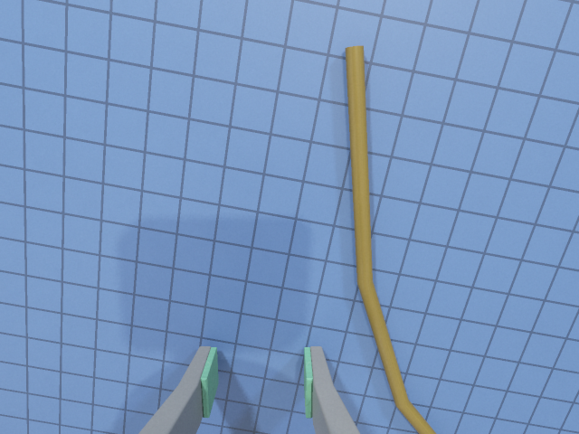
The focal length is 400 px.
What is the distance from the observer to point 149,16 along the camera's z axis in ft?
0.37

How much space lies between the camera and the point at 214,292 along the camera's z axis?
0.450ft

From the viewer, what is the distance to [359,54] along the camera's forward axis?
0.359ft

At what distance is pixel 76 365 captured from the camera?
0.15 meters

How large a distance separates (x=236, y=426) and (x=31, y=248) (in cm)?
9.8

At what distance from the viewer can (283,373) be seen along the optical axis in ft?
0.48

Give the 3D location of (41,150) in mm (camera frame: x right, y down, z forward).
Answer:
(-77, -21, 125)

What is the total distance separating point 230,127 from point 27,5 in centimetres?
6.5

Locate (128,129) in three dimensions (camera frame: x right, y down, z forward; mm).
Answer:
(-49, -27, 122)

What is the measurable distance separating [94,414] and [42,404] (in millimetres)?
20

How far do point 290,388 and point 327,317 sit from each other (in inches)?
1.27

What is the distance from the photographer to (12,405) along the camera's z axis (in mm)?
154

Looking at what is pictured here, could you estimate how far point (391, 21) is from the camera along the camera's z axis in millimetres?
111

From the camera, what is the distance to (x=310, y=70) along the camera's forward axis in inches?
4.55

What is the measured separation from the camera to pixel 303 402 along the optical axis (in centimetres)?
14.9

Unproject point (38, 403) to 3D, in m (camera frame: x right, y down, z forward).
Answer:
(-0.096, 0.071, 0.153)
